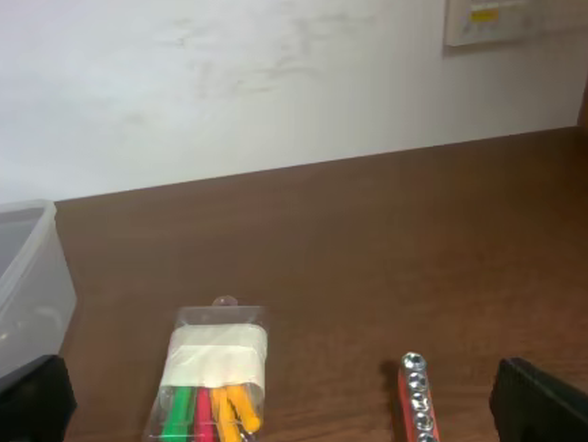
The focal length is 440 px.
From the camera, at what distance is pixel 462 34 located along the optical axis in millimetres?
591

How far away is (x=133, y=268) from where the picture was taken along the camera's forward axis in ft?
1.46

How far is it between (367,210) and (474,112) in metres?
0.27

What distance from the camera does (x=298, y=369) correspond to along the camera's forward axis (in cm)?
32.0

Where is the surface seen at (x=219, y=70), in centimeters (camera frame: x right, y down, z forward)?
(-9.6, -19.2, 55.5)

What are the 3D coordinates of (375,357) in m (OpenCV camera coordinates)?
(0.059, 0.100, 0.326)

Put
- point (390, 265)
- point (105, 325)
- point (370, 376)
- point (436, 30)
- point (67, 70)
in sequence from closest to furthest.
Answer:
point (370, 376) → point (105, 325) → point (390, 265) → point (67, 70) → point (436, 30)

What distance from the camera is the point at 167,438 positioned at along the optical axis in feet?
0.85

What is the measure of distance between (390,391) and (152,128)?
1.448ft

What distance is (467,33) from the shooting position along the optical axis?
59.1cm

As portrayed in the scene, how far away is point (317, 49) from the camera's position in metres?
0.57

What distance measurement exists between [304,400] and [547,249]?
0.932 feet

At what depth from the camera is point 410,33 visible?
579mm

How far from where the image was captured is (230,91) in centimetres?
57.1

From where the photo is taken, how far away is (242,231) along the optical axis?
0.49 metres

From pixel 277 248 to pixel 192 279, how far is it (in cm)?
9.4

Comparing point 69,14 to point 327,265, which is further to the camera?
point 69,14

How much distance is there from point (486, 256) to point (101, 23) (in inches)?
19.46

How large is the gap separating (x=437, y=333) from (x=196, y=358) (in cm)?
18.3

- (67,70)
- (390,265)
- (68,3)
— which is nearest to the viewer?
(390,265)

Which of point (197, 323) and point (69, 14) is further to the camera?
point (69, 14)

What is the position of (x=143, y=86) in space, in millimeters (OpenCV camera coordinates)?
(-191, -170, 546)

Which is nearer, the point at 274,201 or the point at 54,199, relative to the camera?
the point at 274,201
